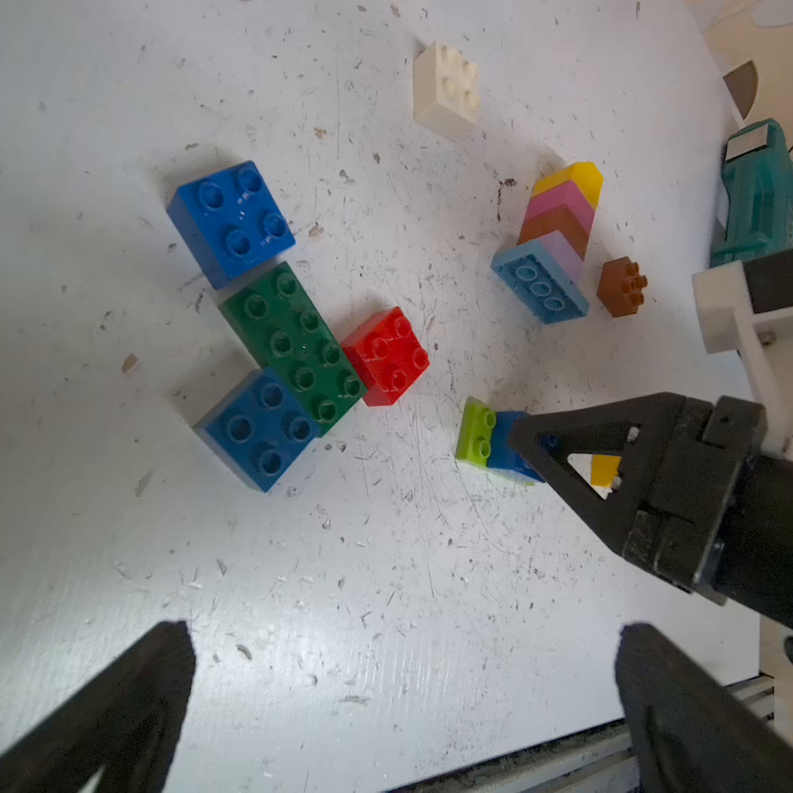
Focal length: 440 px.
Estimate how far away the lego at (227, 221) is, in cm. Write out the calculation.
Physical span ≈ 3.5 cm
Opposite edges: (187, 245), (271, 196)
Span in pixels = √((271 - 187)² + (245 - 196)²) = 97 px
Distance from the camera = focal length × physical span / span in pixels = 440 × 3.5 / 97 = 15.9 cm
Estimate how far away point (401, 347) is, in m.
0.20
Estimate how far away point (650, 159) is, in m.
0.43
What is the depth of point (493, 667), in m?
0.26
